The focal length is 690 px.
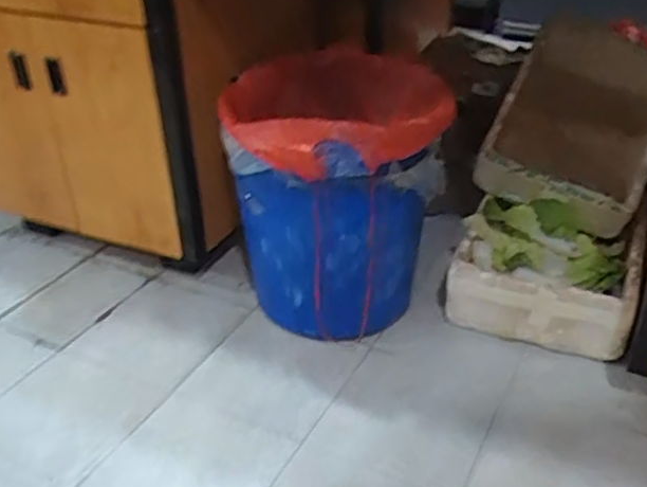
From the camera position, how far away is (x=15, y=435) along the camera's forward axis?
50.14 inches

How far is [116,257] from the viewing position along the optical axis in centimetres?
175.9

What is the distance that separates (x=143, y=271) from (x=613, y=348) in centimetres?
111.2

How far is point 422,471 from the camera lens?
1.202m

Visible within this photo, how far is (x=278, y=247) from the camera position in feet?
4.629

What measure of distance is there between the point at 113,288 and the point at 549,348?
1.030 meters

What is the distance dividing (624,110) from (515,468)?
3.751 feet

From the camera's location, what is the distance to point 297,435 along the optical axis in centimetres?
126.9

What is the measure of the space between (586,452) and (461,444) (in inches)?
9.04

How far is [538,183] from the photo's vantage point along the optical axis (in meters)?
1.572

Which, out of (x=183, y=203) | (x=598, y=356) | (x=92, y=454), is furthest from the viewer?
(x=183, y=203)

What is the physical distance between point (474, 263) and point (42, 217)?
108.5cm

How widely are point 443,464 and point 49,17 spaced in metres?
1.133

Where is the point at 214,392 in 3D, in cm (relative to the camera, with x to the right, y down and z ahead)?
(-22.0, 29.9, 138.6)

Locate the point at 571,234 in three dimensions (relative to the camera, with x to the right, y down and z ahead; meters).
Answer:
(0.573, -0.021, 1.565)

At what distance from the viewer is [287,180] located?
1267 millimetres

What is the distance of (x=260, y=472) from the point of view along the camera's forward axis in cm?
120.2

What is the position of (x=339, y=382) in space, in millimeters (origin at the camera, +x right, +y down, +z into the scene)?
(33, 283, 1392)

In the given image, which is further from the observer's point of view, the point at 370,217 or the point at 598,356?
the point at 598,356

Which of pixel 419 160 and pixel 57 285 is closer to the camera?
pixel 419 160

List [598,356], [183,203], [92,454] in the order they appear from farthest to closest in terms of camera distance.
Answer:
[183,203] > [598,356] > [92,454]

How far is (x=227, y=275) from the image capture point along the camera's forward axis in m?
1.715
